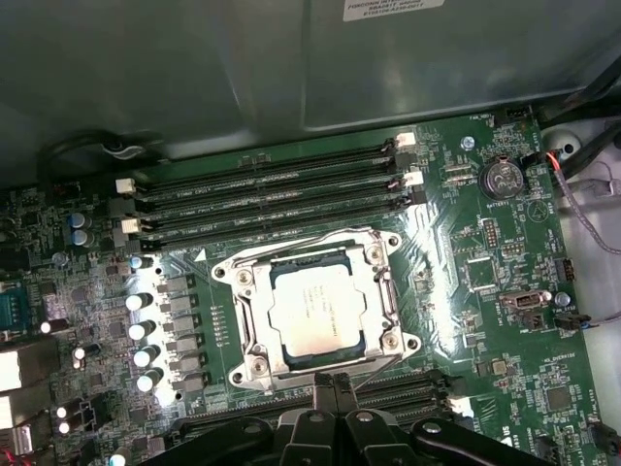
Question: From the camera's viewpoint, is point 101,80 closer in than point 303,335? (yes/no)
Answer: Yes

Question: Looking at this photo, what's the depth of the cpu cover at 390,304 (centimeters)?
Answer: 20.1 centimeters

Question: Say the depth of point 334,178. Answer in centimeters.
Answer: 20.7 centimeters

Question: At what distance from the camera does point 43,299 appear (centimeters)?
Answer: 20.0 centimeters

